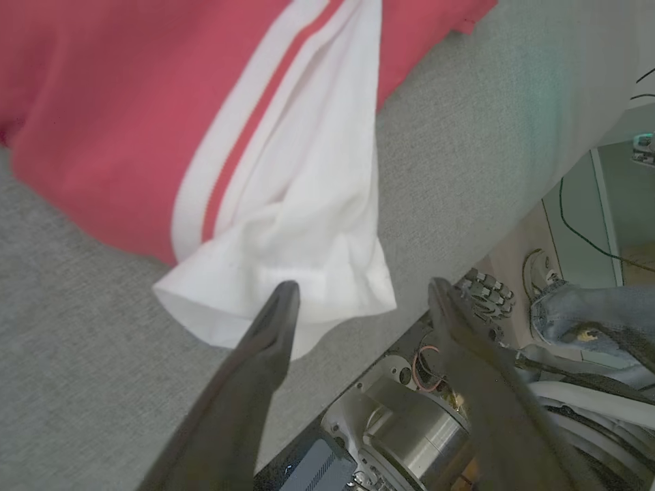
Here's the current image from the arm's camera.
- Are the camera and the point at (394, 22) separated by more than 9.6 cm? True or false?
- True
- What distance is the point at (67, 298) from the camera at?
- Around 13.3 cm
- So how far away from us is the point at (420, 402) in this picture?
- Around 42.9 cm
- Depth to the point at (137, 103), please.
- Around 11.5 cm
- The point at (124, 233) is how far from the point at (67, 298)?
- Around 3.9 cm
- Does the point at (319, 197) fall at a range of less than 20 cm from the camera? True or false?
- True
